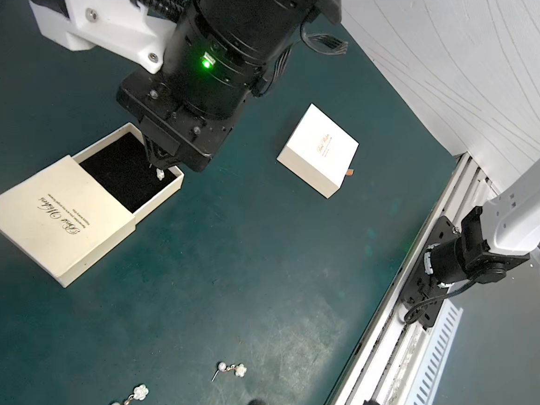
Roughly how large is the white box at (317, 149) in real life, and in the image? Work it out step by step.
True size ≈ 8.9 cm
Edge pixels: (294, 131), (346, 171)
Size in the image = √((346 - 294)² + (171 - 131)²) = 66 px
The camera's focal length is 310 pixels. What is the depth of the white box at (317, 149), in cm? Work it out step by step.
Depth = focal length × true size / size in the image = 310 × 8.9 / 66 = 41.8 cm
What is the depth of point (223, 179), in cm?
39.0
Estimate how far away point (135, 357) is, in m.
0.29
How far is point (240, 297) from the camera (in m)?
0.36
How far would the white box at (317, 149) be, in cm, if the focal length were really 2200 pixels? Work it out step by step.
Depth = focal length × true size / size in the image = 2200 × 8.9 / 66 = 296.7 cm
